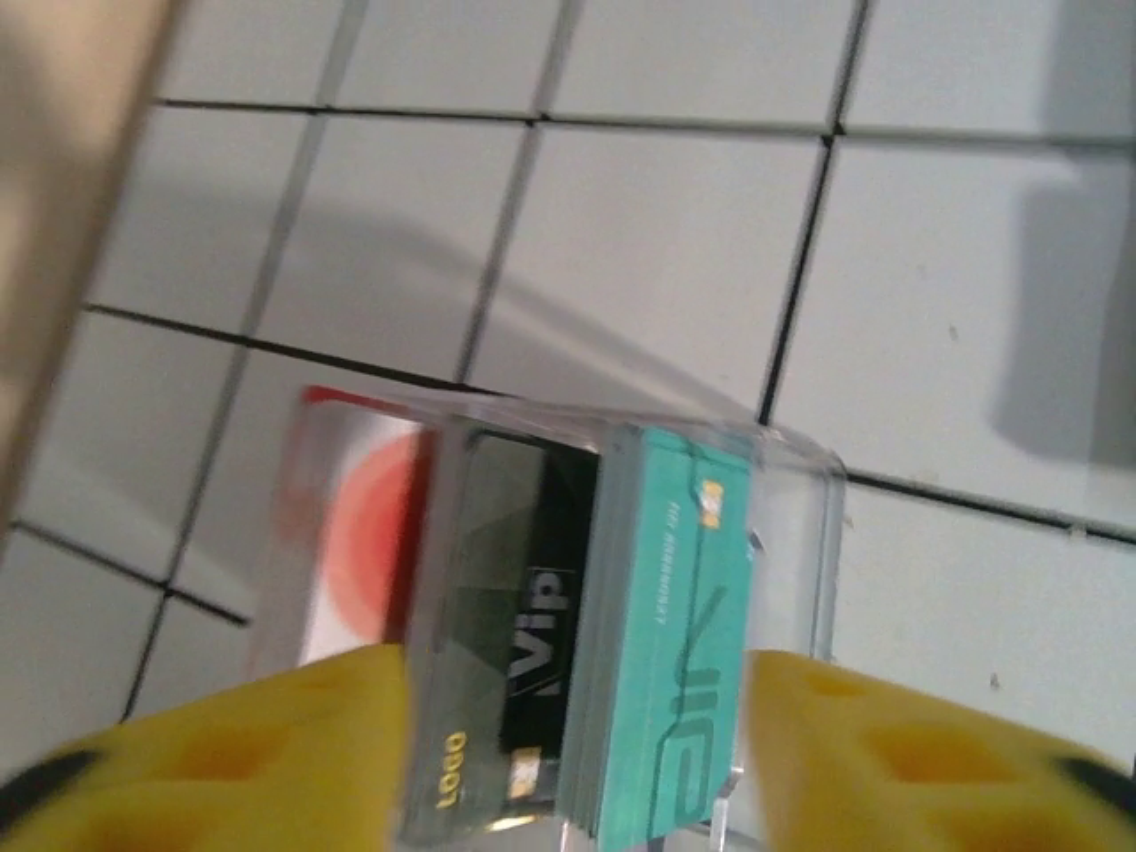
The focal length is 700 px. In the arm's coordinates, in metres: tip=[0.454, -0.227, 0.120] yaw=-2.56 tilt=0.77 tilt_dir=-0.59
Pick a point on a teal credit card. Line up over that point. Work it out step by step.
Teal credit card: pixel (671, 719)
Spot straight below the gripper: (678, 651)
Gap right in the picture ≈ -0.003 m
Gap up in the picture ≈ -0.015 m
Picture right, in the arm's axes = (cos(yaw), sin(yaw)) = (cos(-2.56), sin(-2.56)) = (-0.836, -0.549)
Picture up, in the arm's axes = (-sin(yaw), cos(yaw)) = (0.549, -0.836)
Move = gap right × picture right + gap up × picture up = -0.003 × (-0.836, -0.549) + (-0.015) × (0.549, -0.836) = (-0.006, 0.014) m
Goal = tip + move = (0.454, -0.227) + (-0.006, 0.014) = (0.448, -0.213) m
Distance to move = √((-0.006)² + 0.014²) = 0.015 m
Already lined up (within 0.02 m)? 0.015 < 0.02, so yes
